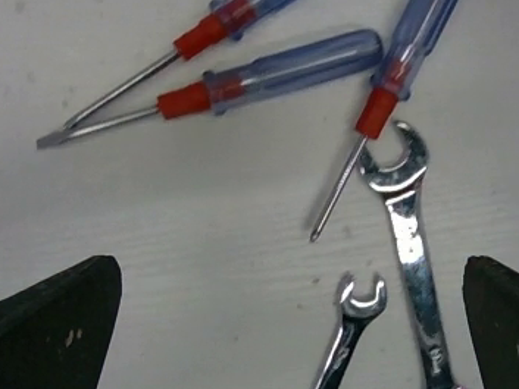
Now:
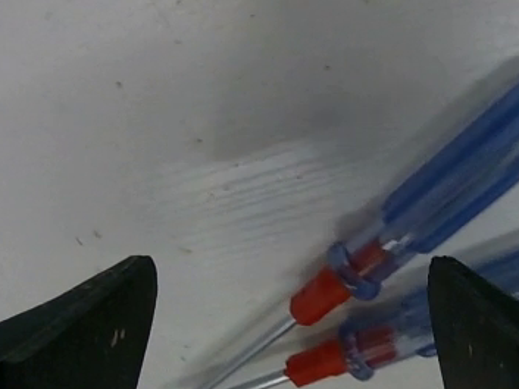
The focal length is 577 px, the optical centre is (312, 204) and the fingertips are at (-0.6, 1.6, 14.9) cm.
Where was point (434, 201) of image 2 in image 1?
out of view
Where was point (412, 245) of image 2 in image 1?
[267, 4]
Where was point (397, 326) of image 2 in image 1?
[250, 75]
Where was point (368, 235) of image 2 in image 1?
out of view
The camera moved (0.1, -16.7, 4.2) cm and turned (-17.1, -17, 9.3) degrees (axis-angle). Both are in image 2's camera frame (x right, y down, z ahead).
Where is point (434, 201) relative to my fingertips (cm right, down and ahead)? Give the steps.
Same point in image 1: out of view, so can't triangulate
Estimated depth ≈ 15.8 cm
Right of the camera = (x - centre x) * depth / focal length = (434 - 312) * 15.8 / 577 = 3.3 cm
Down from the camera = (y - centre y) * depth / focal length = (201 - 204) * 15.8 / 577 = -0.1 cm
From the fingertips = (right, down, depth) - fingertips = (3.3, -0.1, 15.8) - (-0.6, 1.6, 14.9) = (3.9, -1.7, 0.9) cm
Would the fingertips close on that exact spot? no
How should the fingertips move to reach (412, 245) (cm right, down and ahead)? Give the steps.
Same point in image 1: (267, 4)
Lens distortion: small
With the camera's turn undone = (267, 4) rotated by (17.1, 17, -9.3) degrees = (394, -226)
Disparity in y = -226 - 245 = -471 px
Pixels from centre = -226 - 204 = -430 px
Depth = (focal length * move down - pixels from centre * move ahead) / disparity = (577 * (-16.7) - (-430) * 4.2) / (-471) = (-9635.9 - (-1806)) / (-471) = -7829.9 / (-471) = 16.6 cm
Right of the camera = (x - centre x) * depth / focal length = (412 - 312) * 16.6 / 577 = 2.9 cm
Down from the camera = (y - centre y) * depth / focal length = (245 - 204) * 16.6 / 577 = 1.2 cm
From the fingertips = (right, down, depth) - fingertips = (2.9, 1.2, 16.6) - (-0.6, 1.6, 14.9) = (3.5, -0.4, 1.7) cm
Would the fingertips close on that exact spot? maybe
